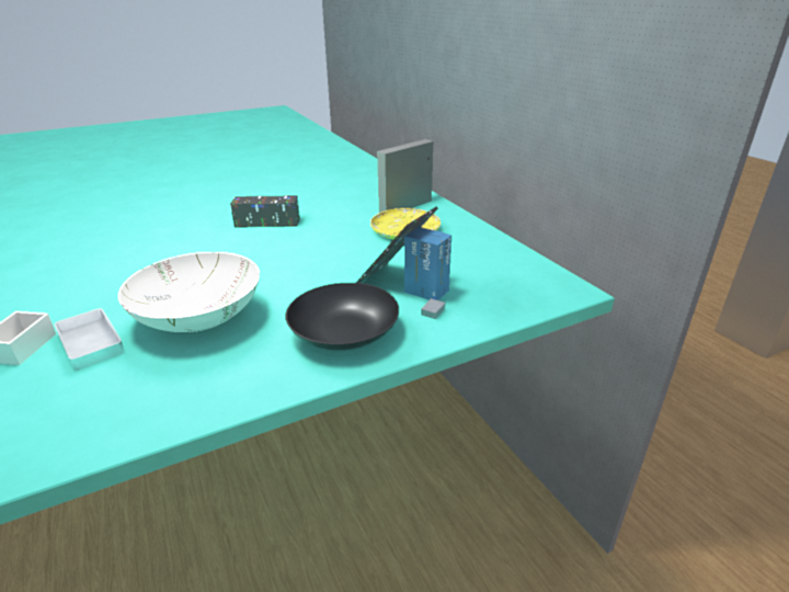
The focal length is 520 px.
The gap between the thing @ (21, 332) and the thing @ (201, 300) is 4.5 inches.
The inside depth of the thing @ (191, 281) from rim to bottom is 2.5 inches.
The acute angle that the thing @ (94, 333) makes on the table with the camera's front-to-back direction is 39°.
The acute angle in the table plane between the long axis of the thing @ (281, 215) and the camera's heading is 90°.
